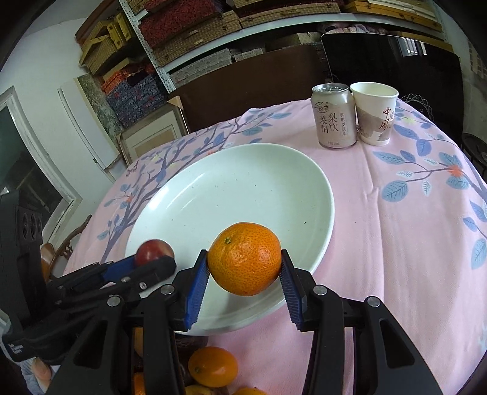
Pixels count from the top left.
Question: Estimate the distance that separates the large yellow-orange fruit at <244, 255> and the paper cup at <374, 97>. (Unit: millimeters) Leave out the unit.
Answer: 240

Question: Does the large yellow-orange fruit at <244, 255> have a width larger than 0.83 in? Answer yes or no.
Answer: yes

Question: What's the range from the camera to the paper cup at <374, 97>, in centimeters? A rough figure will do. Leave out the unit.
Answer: 16

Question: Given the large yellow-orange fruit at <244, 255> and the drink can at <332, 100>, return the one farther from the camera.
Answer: drink can

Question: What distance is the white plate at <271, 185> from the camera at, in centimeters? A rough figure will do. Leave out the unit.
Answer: 24

